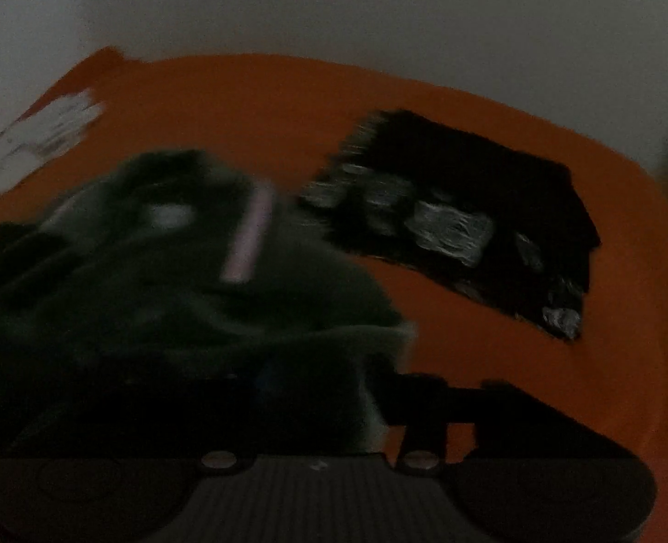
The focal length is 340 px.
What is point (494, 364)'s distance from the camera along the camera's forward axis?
18.9 cm

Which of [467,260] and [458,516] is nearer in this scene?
[458,516]

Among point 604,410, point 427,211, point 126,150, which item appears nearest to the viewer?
point 604,410

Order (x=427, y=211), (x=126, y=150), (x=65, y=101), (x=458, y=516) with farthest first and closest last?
(x=65, y=101)
(x=126, y=150)
(x=427, y=211)
(x=458, y=516)

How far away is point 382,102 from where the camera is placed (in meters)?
0.43

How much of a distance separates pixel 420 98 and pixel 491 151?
187mm

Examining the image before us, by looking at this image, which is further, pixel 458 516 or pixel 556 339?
pixel 556 339

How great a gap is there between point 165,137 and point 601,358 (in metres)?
0.51

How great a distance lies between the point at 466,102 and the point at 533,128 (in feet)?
0.35

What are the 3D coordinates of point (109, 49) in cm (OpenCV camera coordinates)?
(-70.1, -71.5, 74.4)

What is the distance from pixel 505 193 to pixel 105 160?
46.7 centimetres

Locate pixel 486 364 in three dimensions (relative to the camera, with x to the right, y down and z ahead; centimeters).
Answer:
(9.3, 5.6, 18.9)

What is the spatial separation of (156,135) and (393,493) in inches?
18.73

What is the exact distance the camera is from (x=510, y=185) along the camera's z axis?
10.67 inches

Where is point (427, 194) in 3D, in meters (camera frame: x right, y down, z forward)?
(0.074, -0.061, 0.260)

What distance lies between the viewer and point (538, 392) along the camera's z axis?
17.5cm

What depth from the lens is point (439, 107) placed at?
16.70 inches

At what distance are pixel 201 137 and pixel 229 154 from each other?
7.3 centimetres

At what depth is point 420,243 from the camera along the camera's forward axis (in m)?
0.23

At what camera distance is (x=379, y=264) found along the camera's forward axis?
0.23 m

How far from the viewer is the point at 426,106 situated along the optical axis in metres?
0.42

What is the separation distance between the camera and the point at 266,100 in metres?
0.44

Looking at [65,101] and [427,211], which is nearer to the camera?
[427,211]
